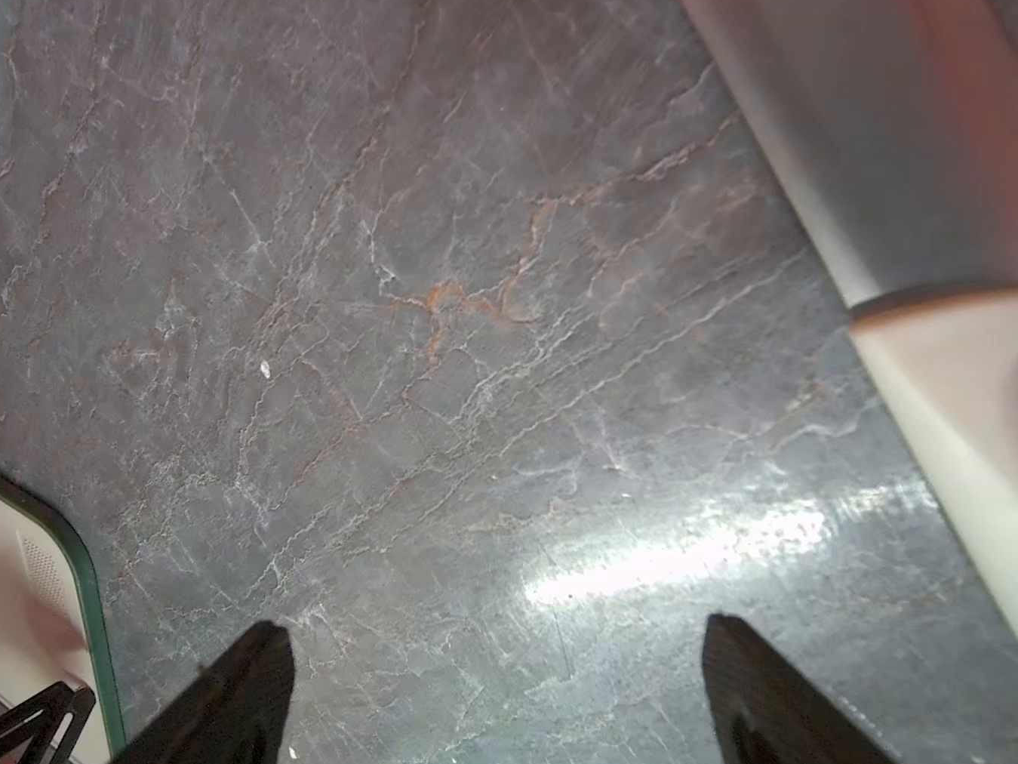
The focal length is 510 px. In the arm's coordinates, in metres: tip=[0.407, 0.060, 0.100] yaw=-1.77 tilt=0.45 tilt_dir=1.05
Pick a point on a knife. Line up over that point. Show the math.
Knife: at (933, 183)
Going straight down, the gripper lands at: (604, 445)
Error right in the picture ≈ 0.072 m
Error up in the picture ≈ 0.080 m
Picture right, in the arm's axes = (cos(yaw), sin(yaw)) = (cos(-1.77), sin(-1.77)) = (-0.198, -0.980)
Picture up, in the arm's axes = (-sin(yaw), cos(yaw)) = (0.980, -0.198)
Move = error right · picture right + error up · picture up = 0.072 · (-0.198, -0.980) + 0.080 · (0.980, -0.198) = (0.064, -0.086) m
Goal = tip + move = (0.407, 0.060) + (0.064, -0.086) = (0.471, -0.026) m
Length of the move = √(0.064² + (-0.086)²) = 0.107 m
Lined up before the move (within 0.02 m)? 0.107 ≥ 0.02, so no
